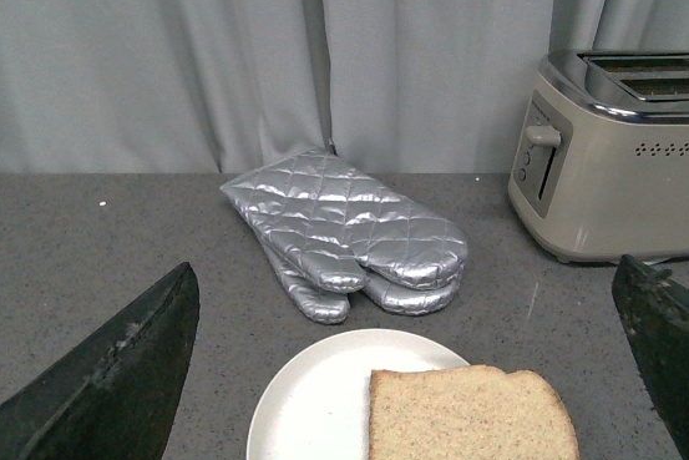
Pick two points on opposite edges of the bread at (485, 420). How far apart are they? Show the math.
Real size ≈ 13.9 cm
Opposite edges: (370, 420), (570, 420)
Size in pixels = 570 − 370 = 200 px
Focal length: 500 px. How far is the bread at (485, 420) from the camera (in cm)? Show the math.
Depth = focal length × real size ÷ size in pixels = 500 × 13.9 ÷ 200 = 34.8 cm
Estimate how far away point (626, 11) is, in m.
0.574
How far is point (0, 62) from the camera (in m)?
0.579
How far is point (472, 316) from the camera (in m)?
0.469
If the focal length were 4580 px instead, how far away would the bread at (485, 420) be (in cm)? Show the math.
Depth = focal length × real size ÷ size in pixels = 4580 × 13.9 ÷ 200 = 318.3 cm
